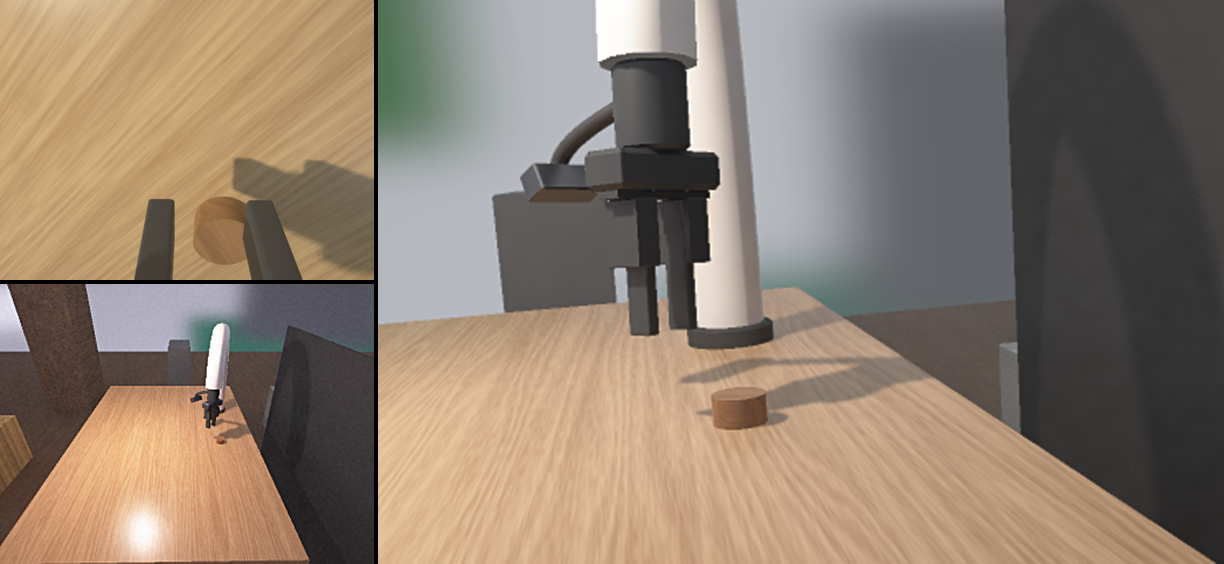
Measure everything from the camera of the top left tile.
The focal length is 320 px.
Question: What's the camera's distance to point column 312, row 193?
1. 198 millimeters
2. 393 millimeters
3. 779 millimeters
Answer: 1. 198 millimeters

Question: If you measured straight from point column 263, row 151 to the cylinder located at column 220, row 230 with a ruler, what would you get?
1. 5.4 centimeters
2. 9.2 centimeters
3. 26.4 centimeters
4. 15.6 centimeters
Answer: 1. 5.4 centimeters

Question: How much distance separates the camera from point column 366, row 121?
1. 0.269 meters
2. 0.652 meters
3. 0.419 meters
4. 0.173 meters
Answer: 4. 0.173 meters

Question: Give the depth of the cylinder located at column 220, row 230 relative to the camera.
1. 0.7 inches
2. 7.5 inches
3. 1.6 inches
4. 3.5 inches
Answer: 2. 7.5 inches

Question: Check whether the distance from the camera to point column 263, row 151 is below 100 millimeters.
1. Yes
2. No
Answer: 2. No

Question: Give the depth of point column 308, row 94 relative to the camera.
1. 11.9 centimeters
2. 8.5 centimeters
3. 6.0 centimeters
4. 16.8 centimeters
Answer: 4. 16.8 centimeters

